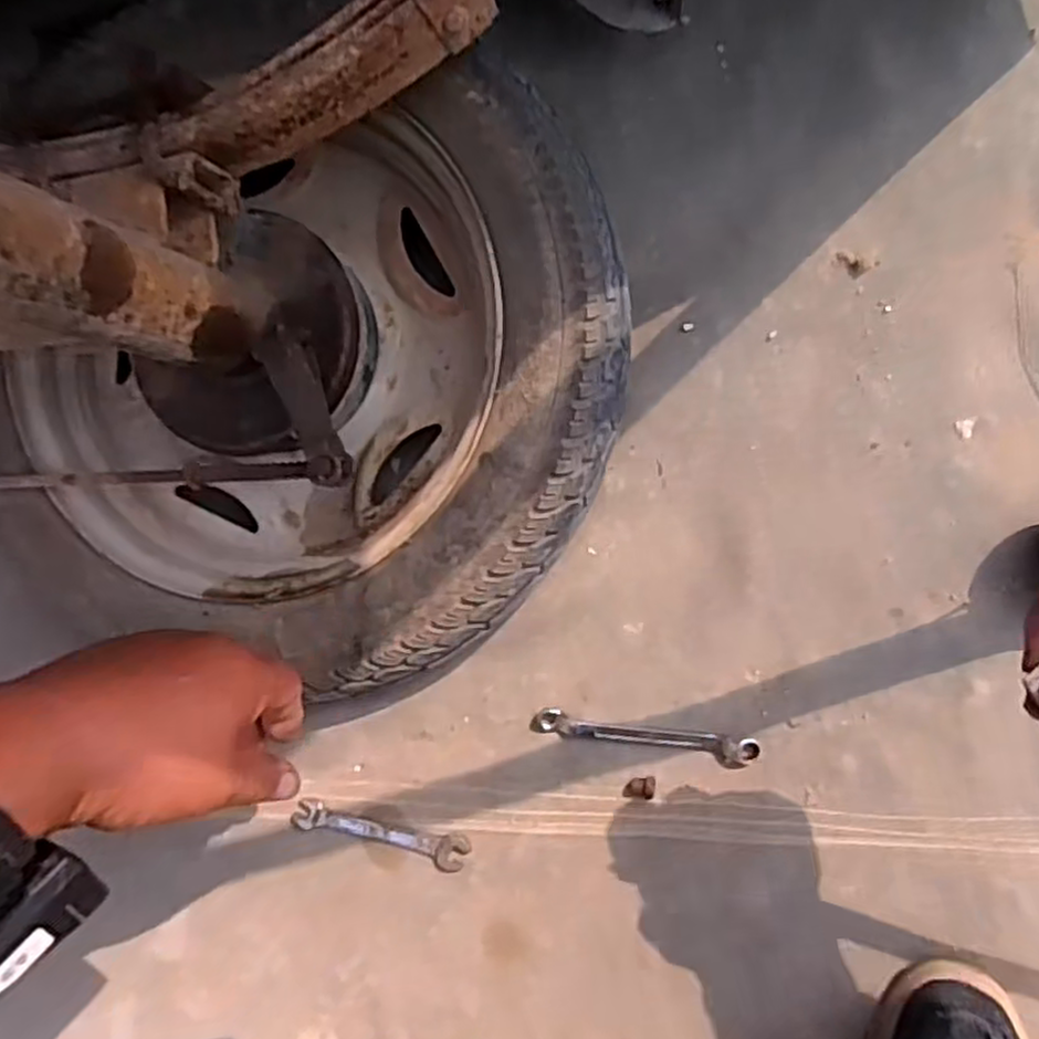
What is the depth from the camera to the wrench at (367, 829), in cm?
52.1
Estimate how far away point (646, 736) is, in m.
0.50
